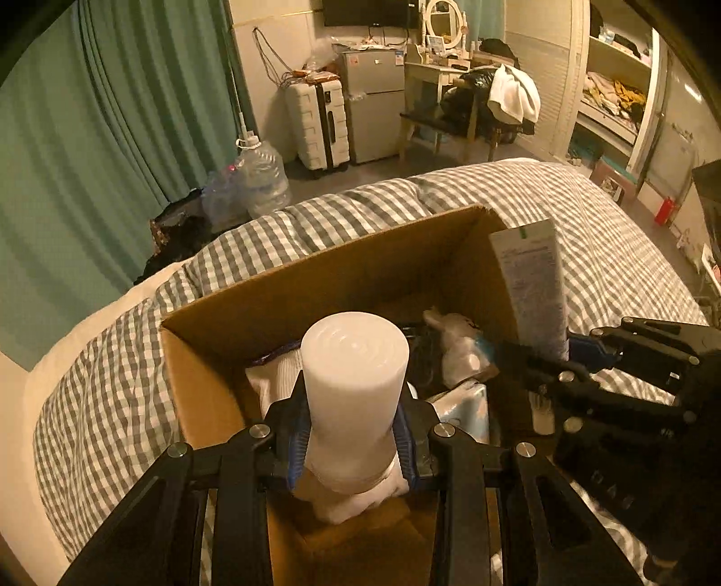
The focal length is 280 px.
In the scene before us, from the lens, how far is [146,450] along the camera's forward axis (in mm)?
182

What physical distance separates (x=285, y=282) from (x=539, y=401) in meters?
0.153

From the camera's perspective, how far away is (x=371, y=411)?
83 mm

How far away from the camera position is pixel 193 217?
142.6 cm

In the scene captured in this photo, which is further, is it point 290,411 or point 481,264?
point 481,264

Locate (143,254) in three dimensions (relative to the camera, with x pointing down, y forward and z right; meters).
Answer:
(-0.304, 1.229, -1.158)

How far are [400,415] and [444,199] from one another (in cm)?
29.3

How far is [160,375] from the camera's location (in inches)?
8.83

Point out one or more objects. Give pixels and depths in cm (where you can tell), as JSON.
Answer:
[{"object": "bed stand green curtains", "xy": [113, 113]}, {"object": "white cylindrical bottle", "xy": [354, 383], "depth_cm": 7.6}, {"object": "open cardboard box", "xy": [343, 266], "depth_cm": 15.5}, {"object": "white suitcase", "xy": [320, 126], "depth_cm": 133.6}]

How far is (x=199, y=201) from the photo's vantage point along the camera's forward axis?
1.555m

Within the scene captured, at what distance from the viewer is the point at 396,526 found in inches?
6.43

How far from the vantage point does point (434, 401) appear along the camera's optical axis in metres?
0.175

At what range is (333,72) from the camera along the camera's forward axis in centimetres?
119.2

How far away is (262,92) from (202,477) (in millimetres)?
2003

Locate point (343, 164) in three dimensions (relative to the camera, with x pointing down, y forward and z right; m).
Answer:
(-0.932, 1.621, -0.038)

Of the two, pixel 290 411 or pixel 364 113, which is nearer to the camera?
pixel 290 411

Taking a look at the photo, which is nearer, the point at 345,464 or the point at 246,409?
the point at 345,464

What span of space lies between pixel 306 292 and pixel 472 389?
127 millimetres
